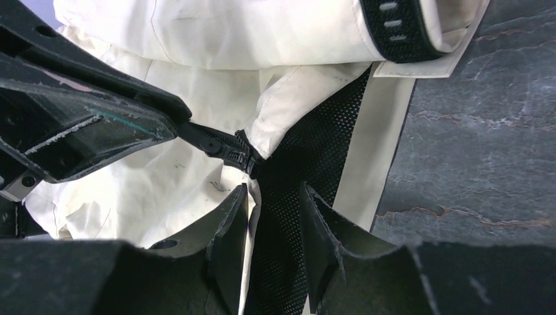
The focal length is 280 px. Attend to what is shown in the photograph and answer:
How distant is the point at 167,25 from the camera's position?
241mm

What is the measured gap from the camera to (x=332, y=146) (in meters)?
0.185

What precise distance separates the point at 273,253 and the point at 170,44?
198 millimetres

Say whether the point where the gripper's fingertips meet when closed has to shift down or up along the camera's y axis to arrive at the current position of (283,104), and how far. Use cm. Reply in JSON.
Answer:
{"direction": "up", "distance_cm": 4.3}

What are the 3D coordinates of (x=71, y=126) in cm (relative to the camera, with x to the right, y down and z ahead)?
(-10.3, -1.6, 14.1)

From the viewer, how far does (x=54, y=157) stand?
0.151 meters

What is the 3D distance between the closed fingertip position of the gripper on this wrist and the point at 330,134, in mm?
61

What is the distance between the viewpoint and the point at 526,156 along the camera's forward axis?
0.126m

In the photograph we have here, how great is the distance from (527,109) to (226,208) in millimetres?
139

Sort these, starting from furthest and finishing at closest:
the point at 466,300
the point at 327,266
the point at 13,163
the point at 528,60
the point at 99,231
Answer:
the point at 99,231 → the point at 13,163 → the point at 528,60 → the point at 327,266 → the point at 466,300

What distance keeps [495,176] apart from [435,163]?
0.086ft

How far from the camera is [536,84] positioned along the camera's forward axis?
0.409 feet

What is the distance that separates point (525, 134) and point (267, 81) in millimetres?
148

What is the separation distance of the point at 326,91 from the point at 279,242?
0.112 meters

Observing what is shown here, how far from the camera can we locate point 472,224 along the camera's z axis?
137 mm

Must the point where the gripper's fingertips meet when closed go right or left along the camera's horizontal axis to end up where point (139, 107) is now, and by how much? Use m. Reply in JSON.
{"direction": "left", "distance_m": 0.062}

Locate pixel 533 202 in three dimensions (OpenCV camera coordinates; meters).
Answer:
(0.113, 0.019, 0.124)

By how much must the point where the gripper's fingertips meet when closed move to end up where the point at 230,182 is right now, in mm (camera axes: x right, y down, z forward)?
(-31, 0, 49)

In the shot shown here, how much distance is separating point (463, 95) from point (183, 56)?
0.695 feet

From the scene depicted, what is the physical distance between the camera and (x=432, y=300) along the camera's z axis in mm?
31

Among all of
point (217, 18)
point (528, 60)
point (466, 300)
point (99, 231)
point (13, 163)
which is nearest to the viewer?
point (466, 300)

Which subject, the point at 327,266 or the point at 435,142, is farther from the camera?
the point at 435,142

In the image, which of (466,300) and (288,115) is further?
(288,115)

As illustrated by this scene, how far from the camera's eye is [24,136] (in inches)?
5.56

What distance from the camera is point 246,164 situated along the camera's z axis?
14.9cm

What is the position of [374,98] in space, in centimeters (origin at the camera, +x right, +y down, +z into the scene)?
(5.8, -3.6, 16.9)

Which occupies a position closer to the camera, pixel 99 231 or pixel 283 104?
pixel 283 104
